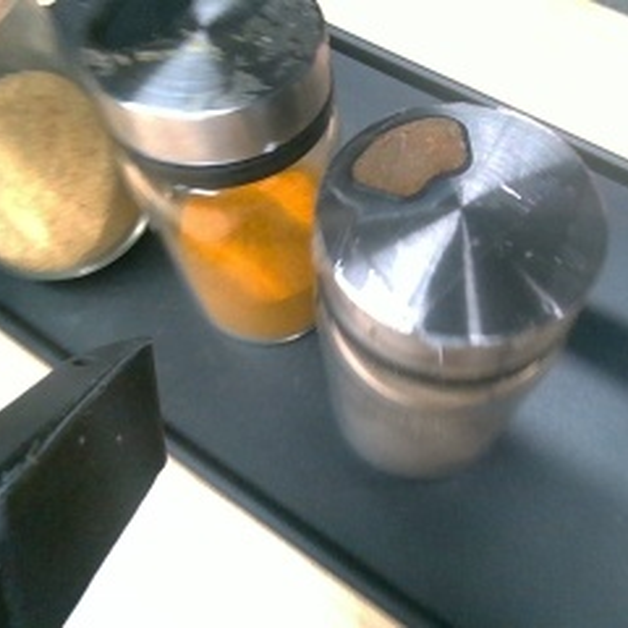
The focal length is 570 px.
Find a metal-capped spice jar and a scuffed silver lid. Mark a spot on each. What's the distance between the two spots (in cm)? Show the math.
Metal-capped spice jar: pixel (464, 228), depth ≈ 10.7 cm
Scuffed silver lid: pixel (208, 69), depth ≈ 12.6 cm
Difference in the image plane ≈ 6.6 cm
Depth difference = 12.6 - 10.7 = 1.9 cm
Total distance = √(difference in the image plane² + depth difference²) = √(6.6² + 1.9²) = 6.9 cm
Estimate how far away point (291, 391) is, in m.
0.215
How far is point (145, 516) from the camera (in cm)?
20.3
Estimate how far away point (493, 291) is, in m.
0.103
